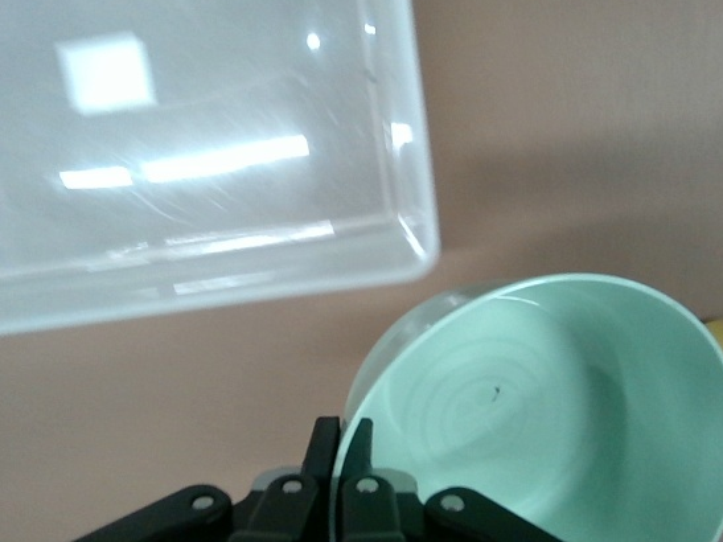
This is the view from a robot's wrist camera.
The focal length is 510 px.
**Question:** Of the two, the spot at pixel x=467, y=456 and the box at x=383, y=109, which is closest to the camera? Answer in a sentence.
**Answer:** The spot at pixel x=467, y=456 and the box at x=383, y=109 differ in depth, and the closer of them is the spot at pixel x=467, y=456.

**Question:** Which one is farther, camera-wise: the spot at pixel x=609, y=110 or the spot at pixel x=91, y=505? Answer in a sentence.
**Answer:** Of the pair the spot at pixel x=609, y=110 and the spot at pixel x=91, y=505, the one farther out is the spot at pixel x=91, y=505.

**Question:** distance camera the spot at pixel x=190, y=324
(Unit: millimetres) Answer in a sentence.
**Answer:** The camera sees the spot at pixel x=190, y=324 at a depth of 310 mm.

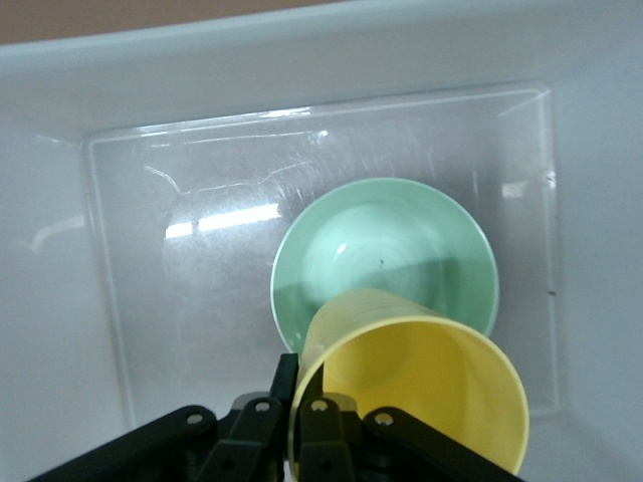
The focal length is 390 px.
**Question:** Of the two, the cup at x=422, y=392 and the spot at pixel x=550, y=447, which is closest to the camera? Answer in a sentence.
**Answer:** The cup at x=422, y=392 and the spot at pixel x=550, y=447 differ in depth, and the closer of them is the cup at x=422, y=392.

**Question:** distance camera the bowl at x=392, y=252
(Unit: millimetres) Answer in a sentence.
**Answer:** The camera sees the bowl at x=392, y=252 at a depth of 252 mm.

